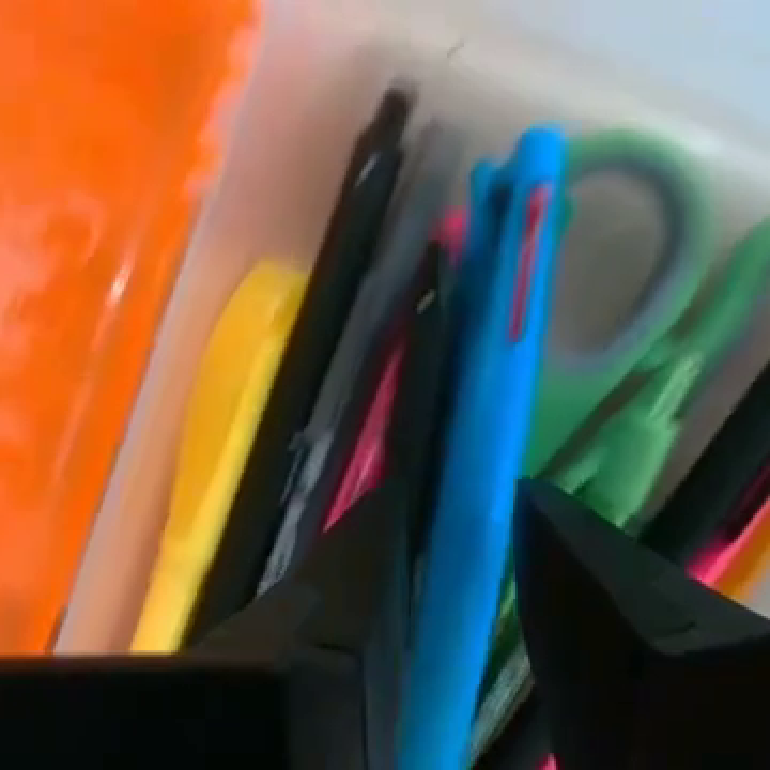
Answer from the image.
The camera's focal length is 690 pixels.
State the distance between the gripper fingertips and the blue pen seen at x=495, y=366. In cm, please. The fingertips are 2.3 centimeters from the blue pen seen at x=495, y=366.
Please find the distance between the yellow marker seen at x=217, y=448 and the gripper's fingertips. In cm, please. It measures 5.0 centimeters.
